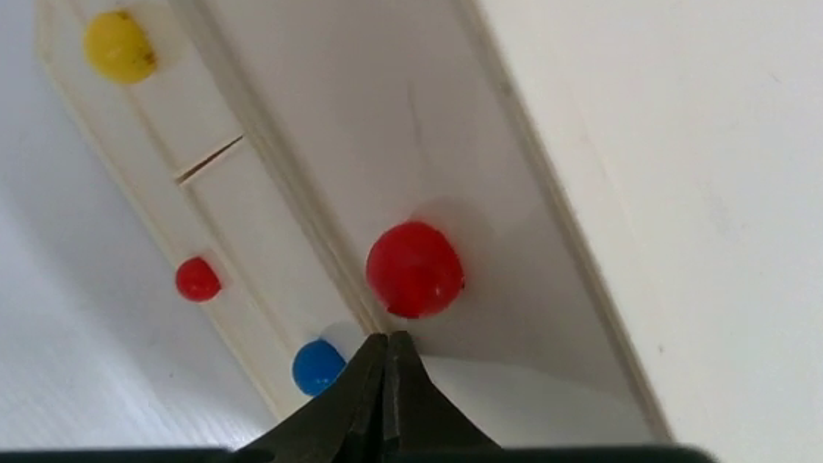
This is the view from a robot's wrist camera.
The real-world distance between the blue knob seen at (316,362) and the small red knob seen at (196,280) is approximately 7.9 centimetres.
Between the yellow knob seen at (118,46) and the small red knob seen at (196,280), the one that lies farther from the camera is the small red knob.
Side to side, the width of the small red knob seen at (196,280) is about 1.7 centimetres.
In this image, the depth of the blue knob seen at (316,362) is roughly 17.8 centimetres.
